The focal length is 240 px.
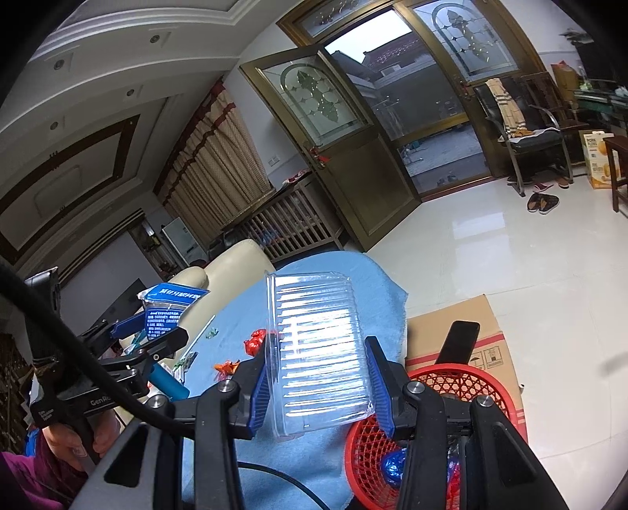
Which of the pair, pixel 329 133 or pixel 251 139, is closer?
pixel 329 133

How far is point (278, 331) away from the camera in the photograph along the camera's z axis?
0.405 ft

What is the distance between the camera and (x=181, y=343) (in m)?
0.179

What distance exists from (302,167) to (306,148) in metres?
0.968

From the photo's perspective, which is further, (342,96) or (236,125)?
(236,125)

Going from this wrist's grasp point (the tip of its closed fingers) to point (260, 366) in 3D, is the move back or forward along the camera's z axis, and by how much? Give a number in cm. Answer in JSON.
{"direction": "back", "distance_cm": 3.7}

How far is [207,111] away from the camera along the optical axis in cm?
247.4

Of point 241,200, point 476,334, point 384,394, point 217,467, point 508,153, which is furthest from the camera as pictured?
point 241,200

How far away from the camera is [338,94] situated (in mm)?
1840

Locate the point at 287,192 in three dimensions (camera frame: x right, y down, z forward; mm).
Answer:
(-302, -820, 2277)

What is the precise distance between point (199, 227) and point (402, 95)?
12.729 ft

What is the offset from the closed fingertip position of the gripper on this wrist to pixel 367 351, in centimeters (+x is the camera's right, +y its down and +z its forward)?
(2.3, 0.1, -1.7)

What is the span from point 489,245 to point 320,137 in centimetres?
159.6

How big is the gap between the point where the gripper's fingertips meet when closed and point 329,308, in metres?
0.019

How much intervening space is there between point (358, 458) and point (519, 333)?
911mm

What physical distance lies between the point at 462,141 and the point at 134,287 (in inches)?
208.95

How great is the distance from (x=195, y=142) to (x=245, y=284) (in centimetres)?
299.8

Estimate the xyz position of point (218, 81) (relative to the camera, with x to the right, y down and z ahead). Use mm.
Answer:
(-1266, -2476, 2149)

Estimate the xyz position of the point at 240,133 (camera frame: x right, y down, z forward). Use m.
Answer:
(-0.996, -1.818, 2.612)

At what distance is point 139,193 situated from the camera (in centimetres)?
361.8

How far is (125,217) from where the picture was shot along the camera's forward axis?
135.80 inches

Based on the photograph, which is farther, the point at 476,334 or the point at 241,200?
the point at 241,200

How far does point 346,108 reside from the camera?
1.904 metres

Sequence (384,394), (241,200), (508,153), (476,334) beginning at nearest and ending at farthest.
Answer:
(384,394)
(476,334)
(508,153)
(241,200)

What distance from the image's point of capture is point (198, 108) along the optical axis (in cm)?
247.1

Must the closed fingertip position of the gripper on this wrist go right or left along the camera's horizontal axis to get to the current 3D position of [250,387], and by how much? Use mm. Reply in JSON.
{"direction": "left", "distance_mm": 26}

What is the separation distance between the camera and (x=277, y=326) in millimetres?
125
